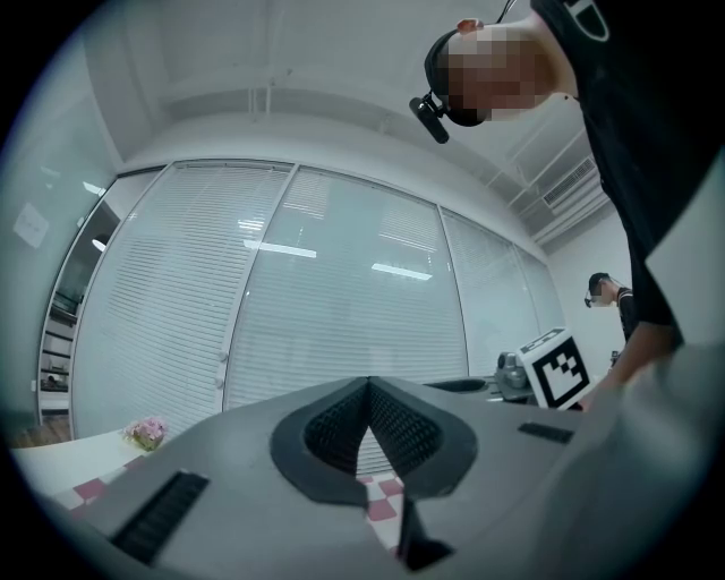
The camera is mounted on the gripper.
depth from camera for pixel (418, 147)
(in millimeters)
About 1636 millimeters
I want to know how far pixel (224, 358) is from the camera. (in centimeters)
About 48.7 centimeters
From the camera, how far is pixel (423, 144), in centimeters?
About 161.1 centimeters
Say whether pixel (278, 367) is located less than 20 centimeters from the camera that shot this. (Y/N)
N
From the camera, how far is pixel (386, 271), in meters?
About 0.837 meters
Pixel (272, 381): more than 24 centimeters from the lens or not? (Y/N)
Y
